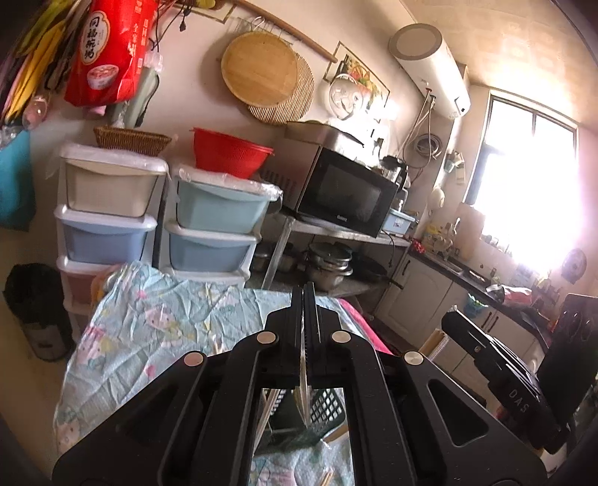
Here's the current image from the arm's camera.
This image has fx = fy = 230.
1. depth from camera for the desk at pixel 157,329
39.2 centimetres
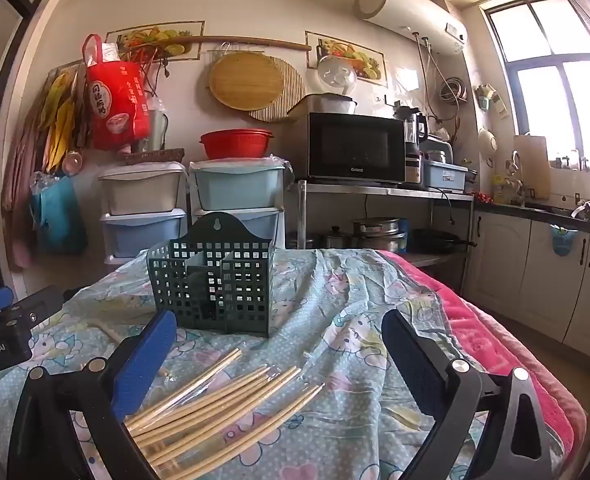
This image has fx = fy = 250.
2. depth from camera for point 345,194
139.5 centimetres
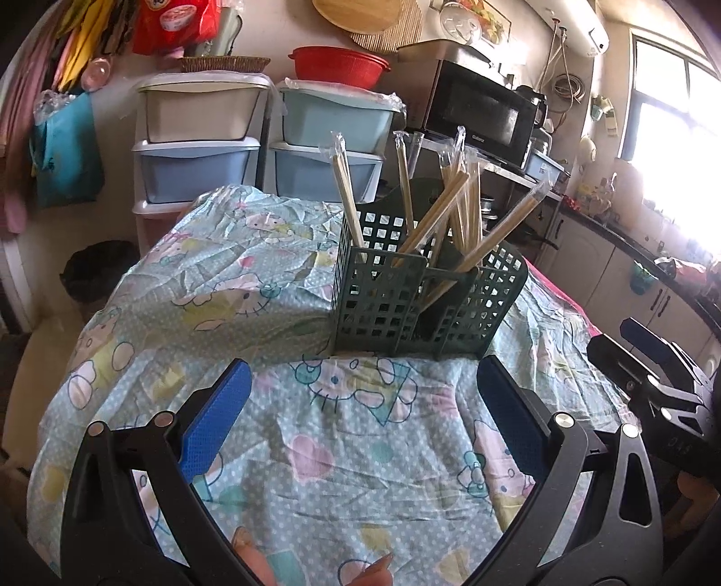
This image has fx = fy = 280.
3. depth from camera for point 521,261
23.7 centimetres
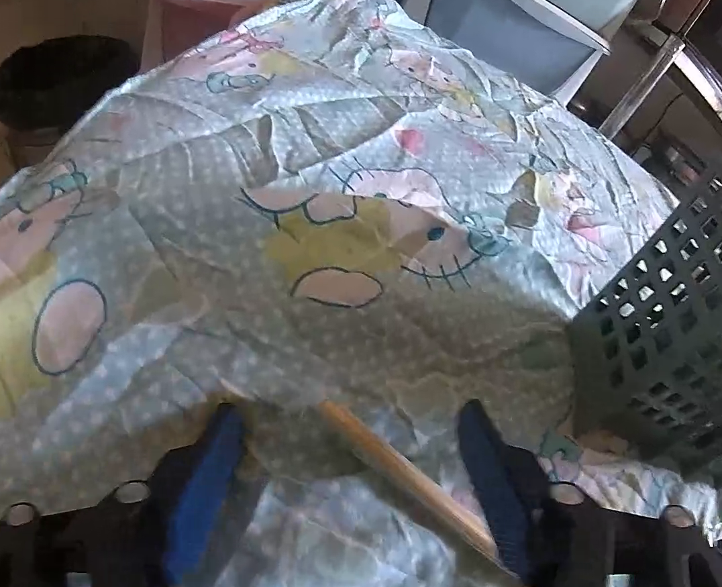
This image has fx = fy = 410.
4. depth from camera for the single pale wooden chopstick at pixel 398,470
11.3 centimetres
